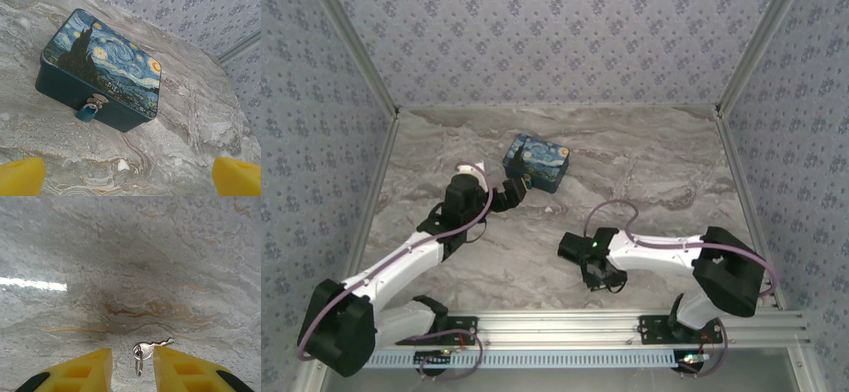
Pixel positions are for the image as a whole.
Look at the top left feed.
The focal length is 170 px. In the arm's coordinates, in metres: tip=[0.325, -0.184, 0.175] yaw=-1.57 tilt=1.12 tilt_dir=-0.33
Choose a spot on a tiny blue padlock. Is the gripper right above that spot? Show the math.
Tiny blue padlock: at (86, 112)
Spot straight below the gripper: (56, 190)
Error right in the picture ≈ 0.014 m
Error up in the picture ≈ 0.102 m
Picture right, in the arm's axes = (cos(yaw), sin(yaw)) = (cos(-1.57), sin(-1.57)) = (0.001, -1.000)
Picture up, in the arm's axes = (-sin(yaw), cos(yaw)) = (1.000, 0.001)
Move = error right × picture right + error up × picture up = 0.014 × (0.001, -1.000) + 0.102 × (1.000, 0.001) = (0.102, -0.014) m
Goal = tip + move = (0.325, -0.184) + (0.102, -0.014) = (0.427, -0.198) m
Distance to move = √(0.102² + (-0.014)²) = 0.103 m
Lined up (within 0.02 m)? 0.103 ≥ 0.02, so no
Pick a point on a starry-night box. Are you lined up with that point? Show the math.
Starry-night box: at (108, 60)
Spot straight below the gripper: (56, 190)
Error right in the picture ≈ 0.018 m
Error up in the picture ≈ 0.165 m
Picture right, in the arm's axes = (cos(yaw), sin(yaw)) = (cos(-1.57), sin(-1.57)) = (0.001, -1.000)
Picture up, in the arm's axes = (-sin(yaw), cos(yaw)) = (1.000, 0.001)
Move = error right × picture right + error up × picture up = 0.018 × (0.001, -1.000) + 0.165 × (1.000, 0.001) = (0.165, -0.018) m
Goal = tip + move = (0.325, -0.184) + (0.165, -0.018) = (0.490, -0.202) m
Distance to move = √(0.165² + (-0.018)²) = 0.166 m
Lined up (within 0.02 m)? 0.166 ≥ 0.02, so no
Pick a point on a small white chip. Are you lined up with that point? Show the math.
Small white chip: at (123, 164)
Spot straight below the gripper: (56, 190)
Error right in the picture ≈ 0.095 m
Error up in the picture ≈ 0.044 m
Picture right, in the arm's axes = (cos(yaw), sin(yaw)) = (cos(-1.57), sin(-1.57)) = (0.001, -1.000)
Picture up, in the arm's axes = (-sin(yaw), cos(yaw)) = (1.000, 0.001)
Move = error right × picture right + error up × picture up = 0.095 × (0.001, -1.000) + 0.044 × (1.000, 0.001) = (0.044, -0.095) m
Goal = tip + move = (0.325, -0.184) + (0.044, -0.095) = (0.369, -0.279) m
Distance to move = √(0.044² + (-0.095)²) = 0.105 m
Lined up (within 0.02 m)? 0.105 ≥ 0.02, so no
